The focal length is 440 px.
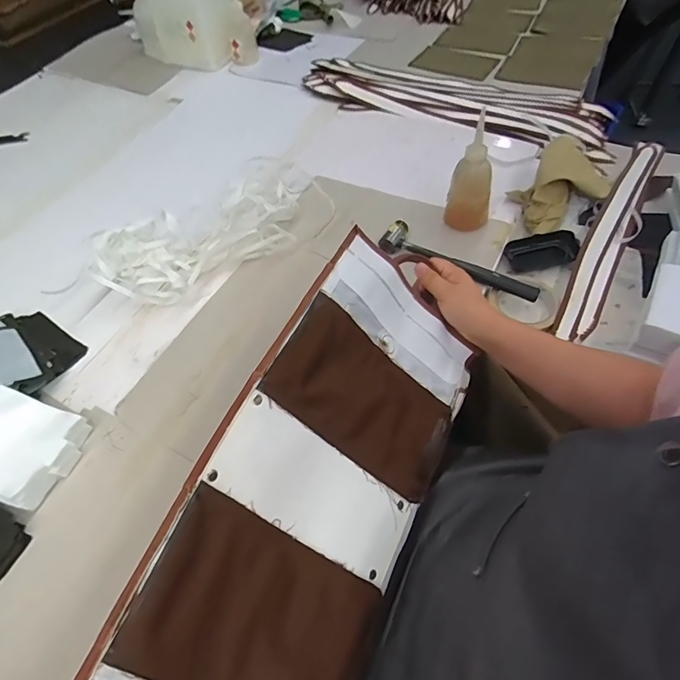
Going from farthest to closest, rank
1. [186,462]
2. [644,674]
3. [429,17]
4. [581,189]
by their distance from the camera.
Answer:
[429,17] > [581,189] > [186,462] > [644,674]

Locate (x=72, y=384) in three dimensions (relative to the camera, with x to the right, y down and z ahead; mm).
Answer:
(-357, 61, 590)

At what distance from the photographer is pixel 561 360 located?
0.472 metres

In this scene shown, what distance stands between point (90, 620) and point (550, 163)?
0.859 metres

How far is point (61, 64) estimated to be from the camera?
1.275 meters

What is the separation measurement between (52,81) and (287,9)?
0.635 m

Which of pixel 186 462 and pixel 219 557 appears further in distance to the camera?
pixel 186 462

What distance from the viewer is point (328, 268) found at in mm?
459

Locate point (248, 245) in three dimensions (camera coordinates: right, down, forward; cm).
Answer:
(-14.2, -14.7, 68.6)

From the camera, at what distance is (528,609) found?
260 mm

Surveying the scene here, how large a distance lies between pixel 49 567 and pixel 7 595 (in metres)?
0.041

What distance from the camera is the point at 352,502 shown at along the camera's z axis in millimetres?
438

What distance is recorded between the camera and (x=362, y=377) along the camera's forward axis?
459mm

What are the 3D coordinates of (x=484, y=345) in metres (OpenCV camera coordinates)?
(0.173, 0.007, 0.516)

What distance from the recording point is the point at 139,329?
2.100 ft

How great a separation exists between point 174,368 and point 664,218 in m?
0.777

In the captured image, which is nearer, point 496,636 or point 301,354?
point 496,636

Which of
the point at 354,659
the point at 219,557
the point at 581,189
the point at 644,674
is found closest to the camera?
the point at 644,674

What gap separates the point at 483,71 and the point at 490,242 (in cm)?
58.6

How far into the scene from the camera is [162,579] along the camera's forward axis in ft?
1.012

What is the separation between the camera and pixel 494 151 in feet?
2.549

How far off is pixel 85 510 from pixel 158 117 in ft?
2.907
